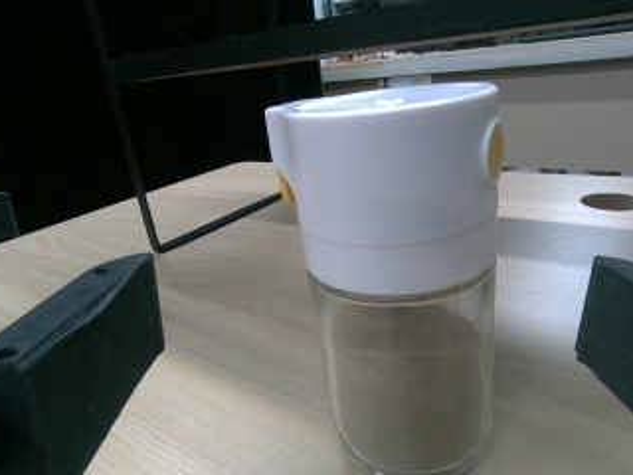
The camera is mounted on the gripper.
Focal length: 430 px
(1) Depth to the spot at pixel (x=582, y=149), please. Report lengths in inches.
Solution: Depth: 57.4 in.
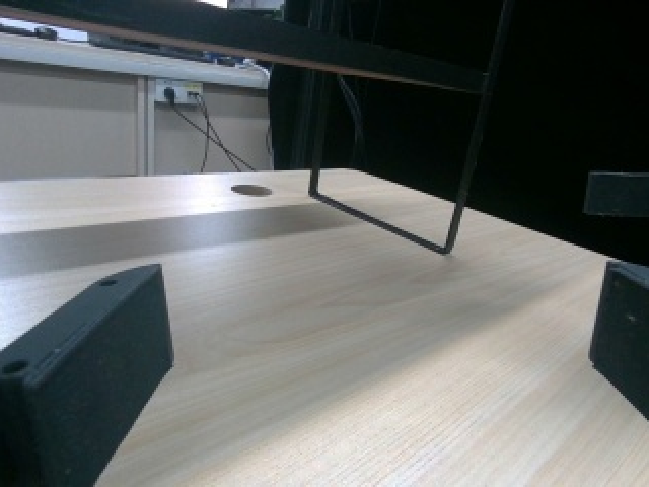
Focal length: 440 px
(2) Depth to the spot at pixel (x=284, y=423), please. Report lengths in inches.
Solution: Depth: 7.1 in.
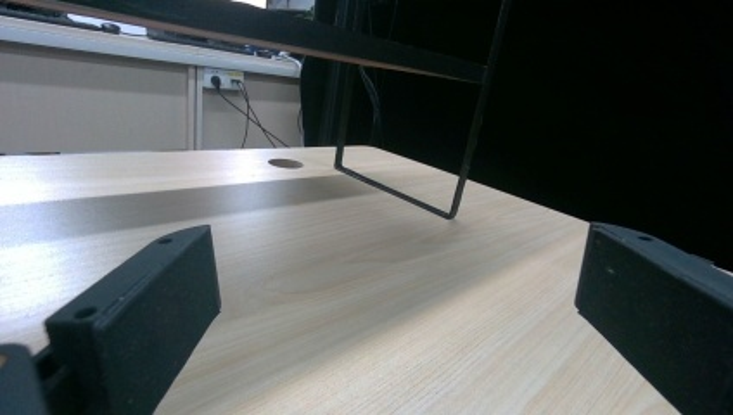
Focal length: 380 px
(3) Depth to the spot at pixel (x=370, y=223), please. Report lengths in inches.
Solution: Depth: 14.3 in.
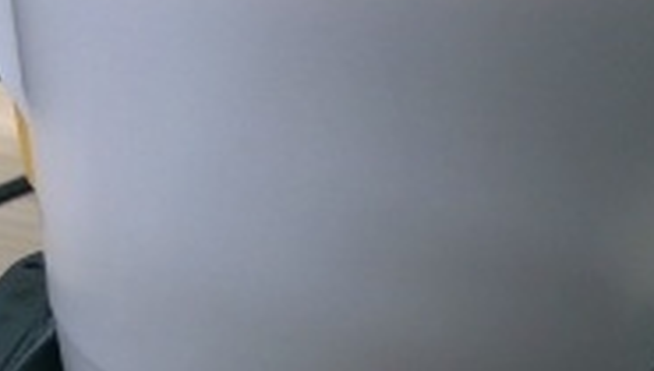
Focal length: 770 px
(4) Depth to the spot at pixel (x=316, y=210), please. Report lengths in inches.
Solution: Depth: 2.1 in.
